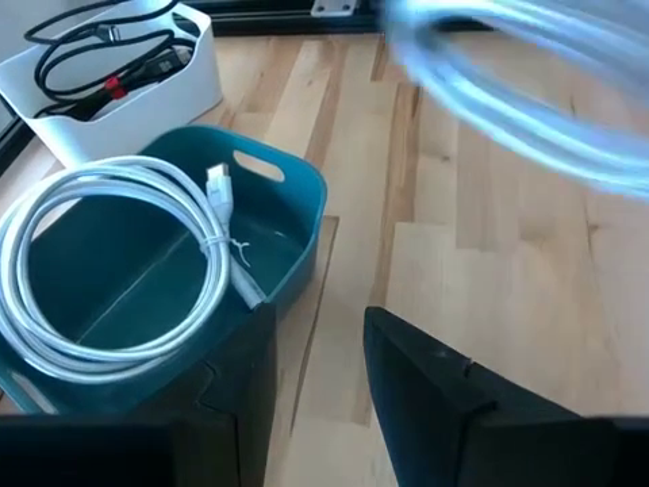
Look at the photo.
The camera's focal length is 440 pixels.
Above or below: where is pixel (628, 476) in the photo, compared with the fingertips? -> Pixel (628, 476) appears below the fingertips in the photo.
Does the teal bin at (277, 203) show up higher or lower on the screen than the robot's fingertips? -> The teal bin at (277, 203) is higher in the frame.
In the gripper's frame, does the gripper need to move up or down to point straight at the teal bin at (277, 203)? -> The gripper should go down.
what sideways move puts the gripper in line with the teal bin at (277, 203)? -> Roughly 1.3 centimeters to the left.
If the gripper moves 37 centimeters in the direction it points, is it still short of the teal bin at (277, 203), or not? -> No.
